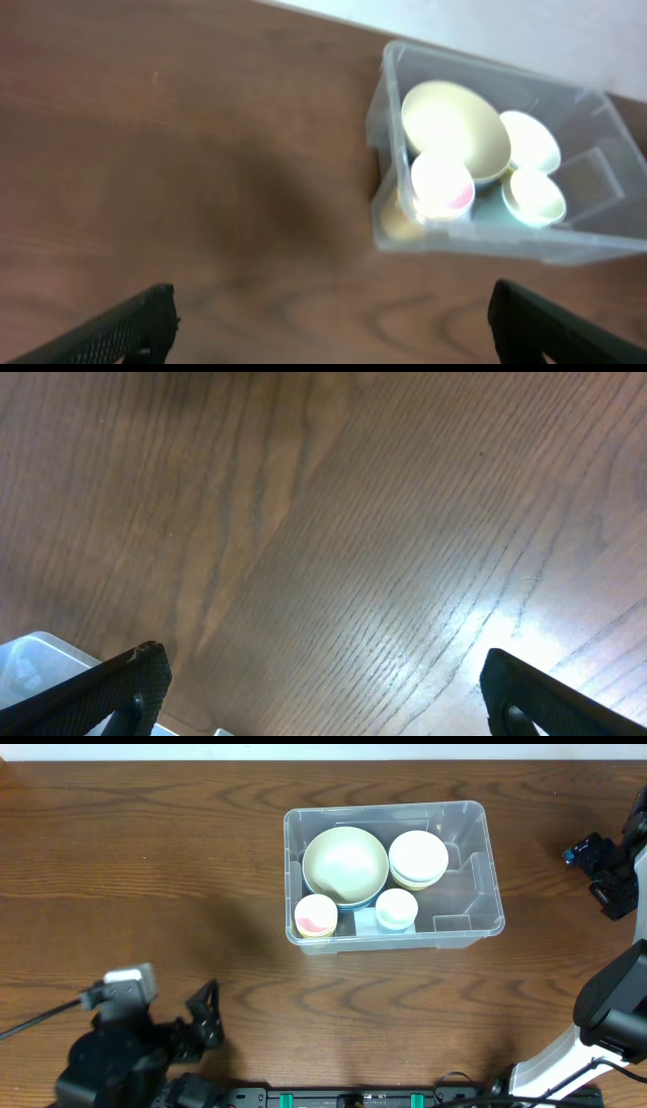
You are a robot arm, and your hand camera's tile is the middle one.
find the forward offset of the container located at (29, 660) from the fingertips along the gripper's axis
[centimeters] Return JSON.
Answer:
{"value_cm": 12.9}
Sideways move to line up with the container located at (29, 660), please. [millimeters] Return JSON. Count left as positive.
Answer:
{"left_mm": 236}
